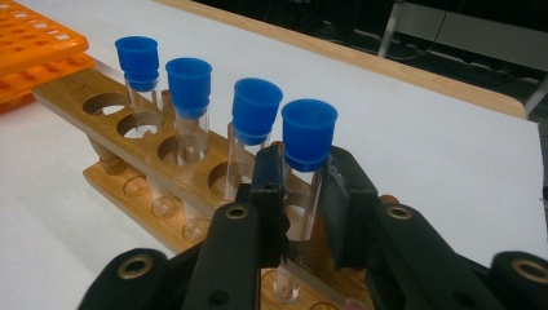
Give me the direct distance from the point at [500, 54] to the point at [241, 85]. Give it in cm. 176.1
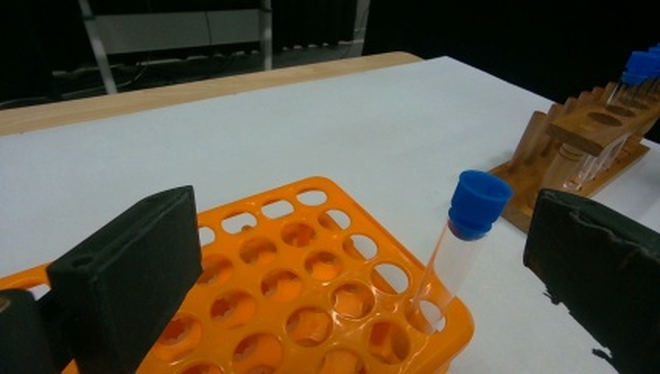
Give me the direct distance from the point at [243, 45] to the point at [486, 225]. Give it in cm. 229.6
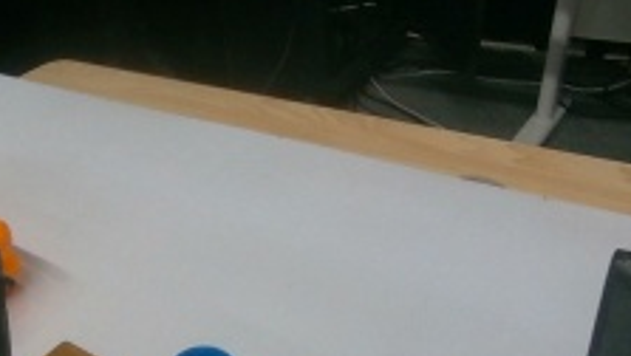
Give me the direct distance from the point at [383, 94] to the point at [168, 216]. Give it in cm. 167.8
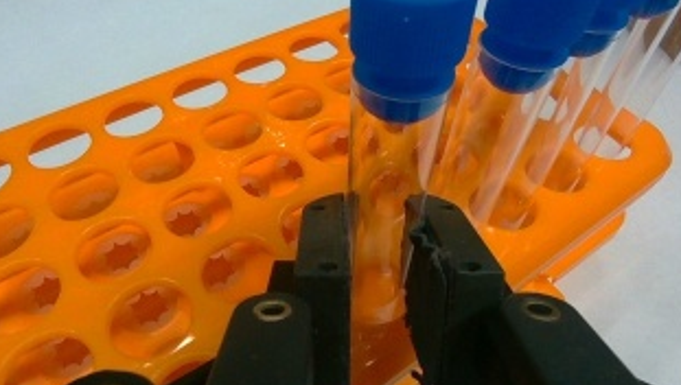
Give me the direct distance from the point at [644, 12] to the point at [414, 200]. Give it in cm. 6.7
